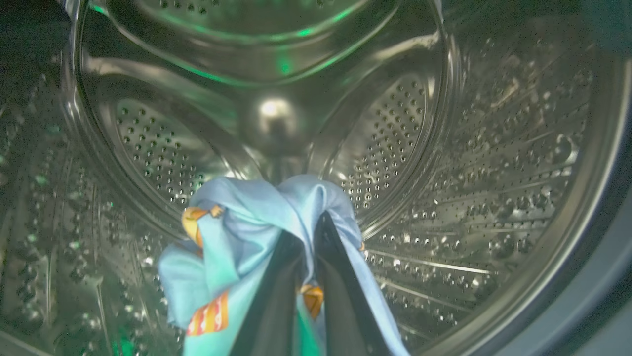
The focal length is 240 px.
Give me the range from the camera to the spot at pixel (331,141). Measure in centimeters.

35 centimeters

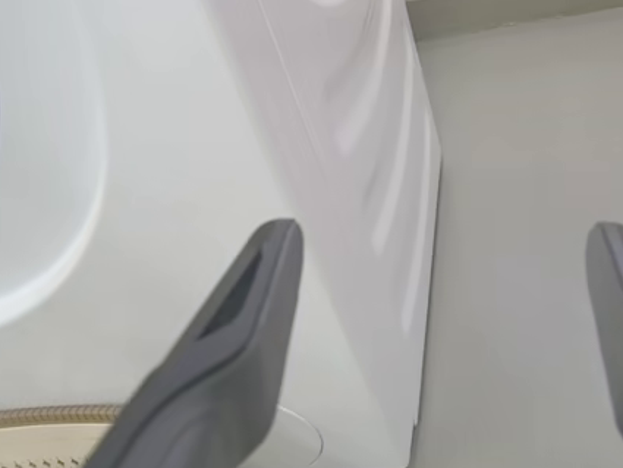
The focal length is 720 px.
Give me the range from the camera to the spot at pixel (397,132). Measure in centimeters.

66 centimeters

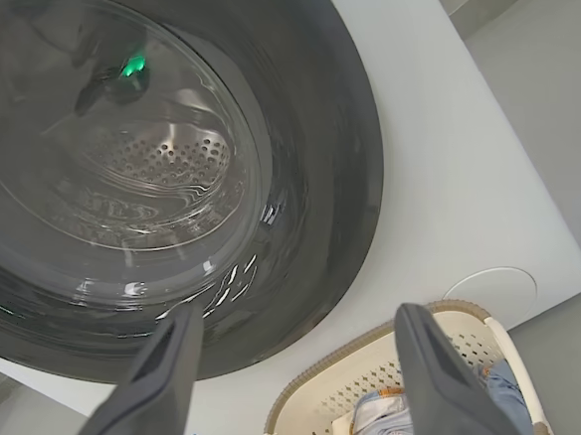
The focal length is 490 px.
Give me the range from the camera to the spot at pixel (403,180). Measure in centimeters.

45 centimeters

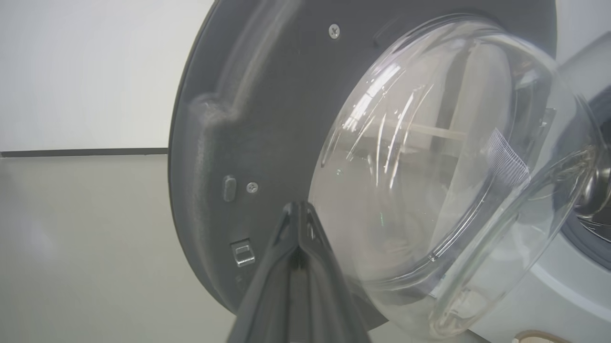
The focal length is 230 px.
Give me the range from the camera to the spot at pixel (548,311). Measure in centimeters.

41 centimeters

